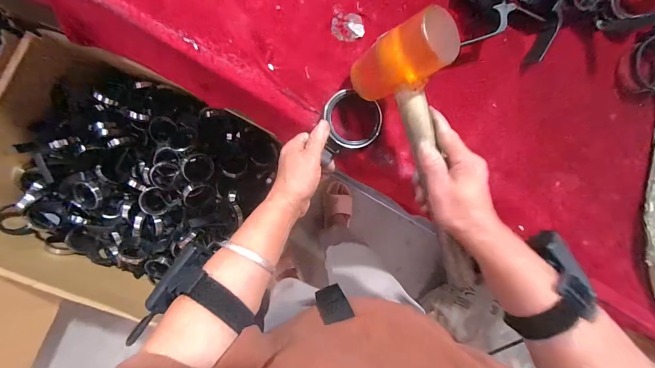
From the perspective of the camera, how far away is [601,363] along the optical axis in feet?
0.701

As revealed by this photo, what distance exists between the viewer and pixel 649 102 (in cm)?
42.2

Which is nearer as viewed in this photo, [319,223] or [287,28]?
[287,28]

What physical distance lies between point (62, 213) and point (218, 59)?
72.8cm

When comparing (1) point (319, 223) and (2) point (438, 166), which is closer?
(2) point (438, 166)

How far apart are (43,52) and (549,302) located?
982mm

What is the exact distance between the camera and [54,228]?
0.733 metres

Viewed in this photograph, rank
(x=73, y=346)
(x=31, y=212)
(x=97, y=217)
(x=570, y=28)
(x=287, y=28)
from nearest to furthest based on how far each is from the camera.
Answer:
1. (x=287, y=28)
2. (x=570, y=28)
3. (x=31, y=212)
4. (x=97, y=217)
5. (x=73, y=346)

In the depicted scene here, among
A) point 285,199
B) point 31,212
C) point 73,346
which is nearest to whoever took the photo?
point 285,199

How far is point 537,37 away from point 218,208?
716 mm

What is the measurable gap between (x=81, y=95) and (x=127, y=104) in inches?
3.56

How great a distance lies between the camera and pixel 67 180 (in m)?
0.708

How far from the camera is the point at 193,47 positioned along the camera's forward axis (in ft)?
1.046

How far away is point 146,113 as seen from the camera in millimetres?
736

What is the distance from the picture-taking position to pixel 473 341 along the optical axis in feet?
2.720

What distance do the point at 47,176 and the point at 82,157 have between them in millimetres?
92

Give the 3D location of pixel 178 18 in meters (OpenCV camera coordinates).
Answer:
(-0.170, -0.189, 0.317)

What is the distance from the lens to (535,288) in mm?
235

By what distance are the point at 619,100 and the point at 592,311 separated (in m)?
0.371

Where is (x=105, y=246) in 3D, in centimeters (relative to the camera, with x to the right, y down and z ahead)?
(-63.2, 17.8, 79.4)

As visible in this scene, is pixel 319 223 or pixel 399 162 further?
pixel 319 223

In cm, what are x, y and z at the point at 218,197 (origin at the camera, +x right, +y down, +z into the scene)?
(-28.0, 3.5, 71.6)

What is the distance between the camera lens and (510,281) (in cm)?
24.4
